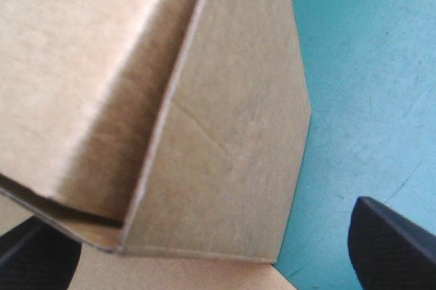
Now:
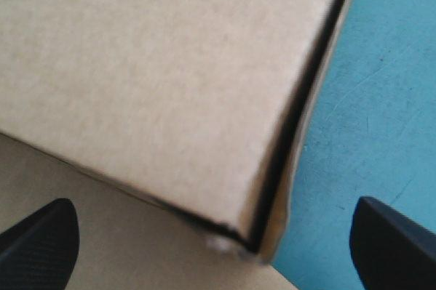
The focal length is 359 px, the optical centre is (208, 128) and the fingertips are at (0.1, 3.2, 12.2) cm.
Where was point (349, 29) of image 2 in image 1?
[350, 2]
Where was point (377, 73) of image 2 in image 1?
[382, 48]
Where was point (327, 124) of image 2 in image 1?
[326, 107]
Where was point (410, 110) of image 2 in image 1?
[420, 86]
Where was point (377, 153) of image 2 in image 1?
[381, 136]
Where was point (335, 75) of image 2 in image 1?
[336, 52]
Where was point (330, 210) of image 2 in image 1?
[329, 200]
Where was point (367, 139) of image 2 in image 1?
[370, 121]
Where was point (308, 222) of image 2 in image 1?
[304, 213]
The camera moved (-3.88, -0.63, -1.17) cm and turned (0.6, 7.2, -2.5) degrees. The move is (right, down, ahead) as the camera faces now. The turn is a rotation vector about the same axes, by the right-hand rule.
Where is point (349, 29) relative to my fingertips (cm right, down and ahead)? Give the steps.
Same point in image 1: (350, 2)
Lens distortion: small
With the camera's turn undone = (350, 2) rotated by (-0.6, -7.2, 2.5) degrees = (305, 16)
Parallax in x = 305 - 349 = -44 px
Pixels from centre = 305 - 208 = 97 px
Depth = (focal length * move right - pixels from centre * move ahead) / parallax = (359 * (-3.88) - 97 * (-1.17)) / (-44) = (-1392.92 - (-113.49)) / (-44) = -1279.43 / (-44) = 29.1 cm
Right of the camera = (x - centre x) * depth / focal length = (349 - 208) * 29.1 / 359 = 11.4 cm
Down from the camera = (y - centre y) * depth / focal length = (29 - 128) * 29.1 / 359 = -8.0 cm
Offset = (right, down, depth) - fingertips = (11.4, -8.0, 29.1) - (0.1, 3.2, 12.2) = (11.3, -11.2, 16.9) cm
Between the fingers? no
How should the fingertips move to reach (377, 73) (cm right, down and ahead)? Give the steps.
Same point in image 1: (382, 48)
Lens distortion: small
With the camera's turn undone = (382, 48) rotated by (-0.6, -7.2, 2.5) degrees = (332, 62)
Parallax in x = 332 - 377 = -45 px
Pixels from centre = 332 - 208 = 124 px
Depth = (focal length * move right - pixels from centre * move ahead) / parallax = (359 * (-3.88) - 124 * (-1.17)) / (-45) = (-1392.92 - (-145.08)) / (-45) = -1247.84 / (-45) = 27.7 cm
Right of the camera = (x - centre x) * depth / focal length = (377 - 208) * 27.7 / 359 = 13.0 cm
Down from the camera = (y - centre y) * depth / focal length = (73 - 128) * 27.7 / 359 = -4.2 cm
Offset = (right, down, depth) - fingertips = (13.0, -4.2, 27.7) - (0.1, 3.2, 12.2) = (12.9, -7.4, 15.5) cm
Between the fingers? no
